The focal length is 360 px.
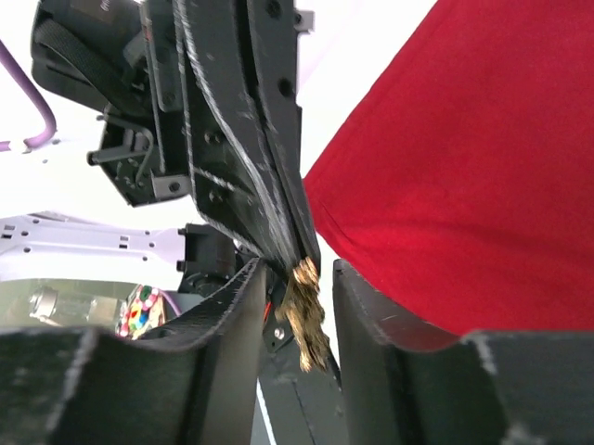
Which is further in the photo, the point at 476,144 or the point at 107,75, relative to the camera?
the point at 476,144

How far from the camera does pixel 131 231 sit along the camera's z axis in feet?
1.381

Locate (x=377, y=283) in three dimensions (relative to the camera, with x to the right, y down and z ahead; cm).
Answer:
(8.5, 6.5, 40.4)

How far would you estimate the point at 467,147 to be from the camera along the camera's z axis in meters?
0.372

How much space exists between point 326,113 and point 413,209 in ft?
0.808

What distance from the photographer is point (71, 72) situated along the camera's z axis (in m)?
0.219

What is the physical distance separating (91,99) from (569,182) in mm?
367

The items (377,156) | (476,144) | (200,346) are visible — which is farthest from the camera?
(377,156)

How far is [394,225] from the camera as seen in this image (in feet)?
1.338

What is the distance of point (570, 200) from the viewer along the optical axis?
0.291 meters

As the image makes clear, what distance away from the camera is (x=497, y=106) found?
360mm

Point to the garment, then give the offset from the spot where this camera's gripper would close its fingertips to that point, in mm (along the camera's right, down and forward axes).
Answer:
(464, 184), offset (165, -57, 213)

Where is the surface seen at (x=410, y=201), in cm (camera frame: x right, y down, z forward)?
(12.2, -2.6, 40.3)

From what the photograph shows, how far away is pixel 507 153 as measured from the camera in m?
0.339

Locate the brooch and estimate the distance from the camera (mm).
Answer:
[304, 320], 130 mm

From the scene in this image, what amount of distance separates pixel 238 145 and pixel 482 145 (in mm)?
302

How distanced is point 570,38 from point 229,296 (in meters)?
0.398

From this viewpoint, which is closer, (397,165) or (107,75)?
(107,75)

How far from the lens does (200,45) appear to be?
148 millimetres
